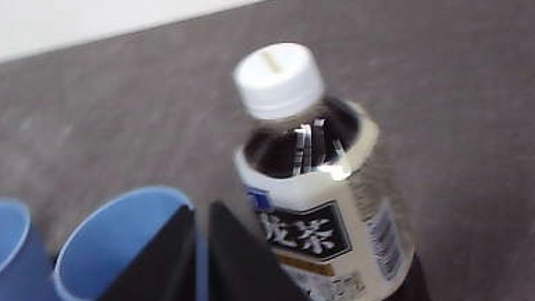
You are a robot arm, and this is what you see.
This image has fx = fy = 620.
Tell me if the white cap at pixel (278, 79) is up or down from the dark tea bottle at pixel (313, 162) in this photo. Answer: Up.
Check this for me: is the white cap at pixel (278, 79) narrower than 1 cm? Answer: No.
